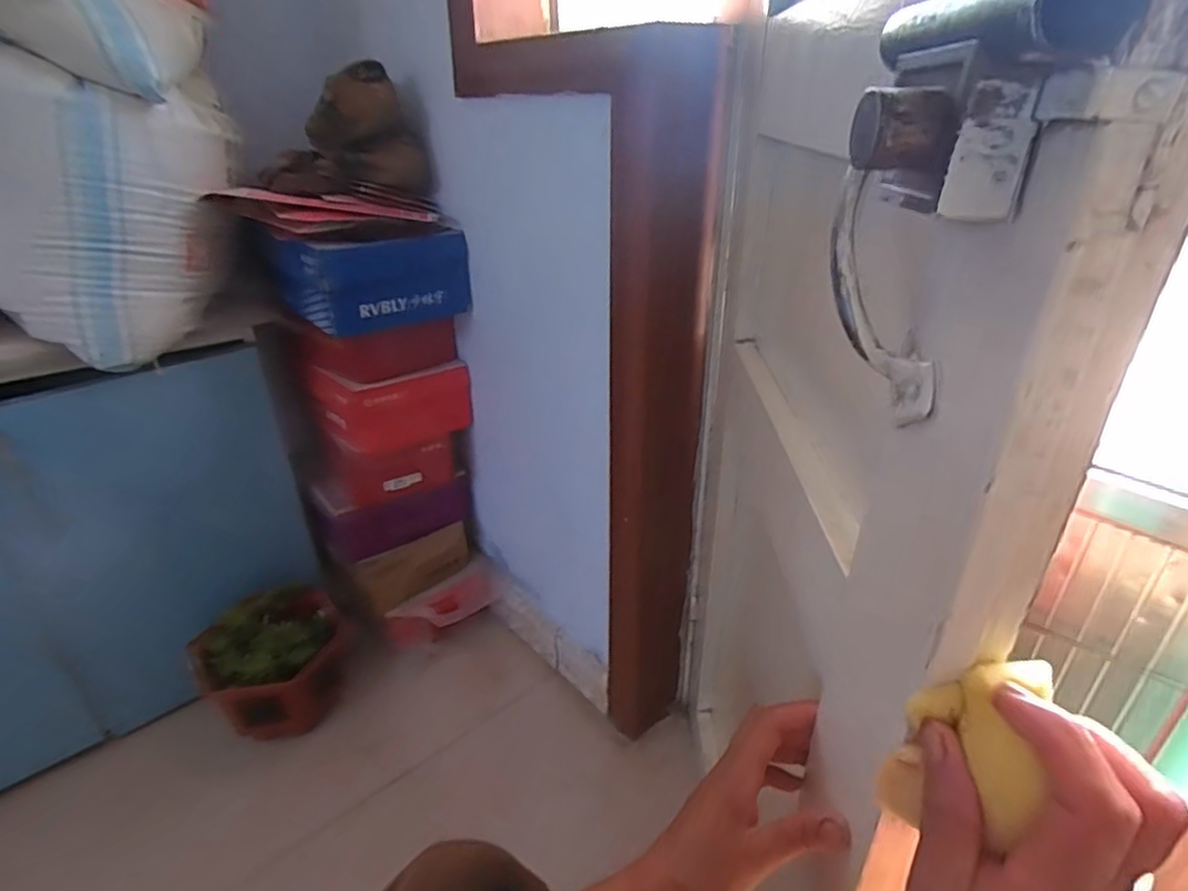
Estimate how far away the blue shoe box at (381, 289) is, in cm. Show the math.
Edge pixels: (276, 285), (470, 276)
Physical size ≈ 28.9 cm
Size in pixels = √((470 - 276)² + (285 - 276)²) = 194 px
Focal length ≈ 640 px
Distance = focal length · physical size / size in pixels = 640 · 28.9 / 194 = 95.3 cm
